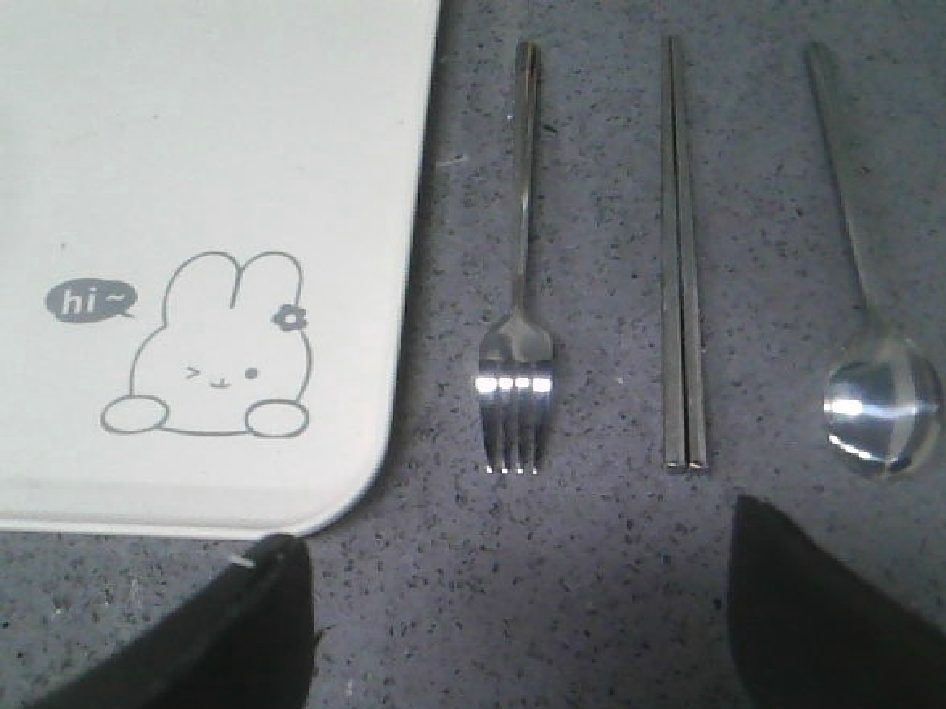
### If the picture were reflected across its vertical centre line, is the fork seen at (517, 349) then to the right or left of the spoon seen at (885, 394)?
Right.

### Imagine looking back at the camera from the far side of the scene. Would the fork seen at (517, 349) be on your right or left compared to the spoon seen at (885, 394)?
Right.

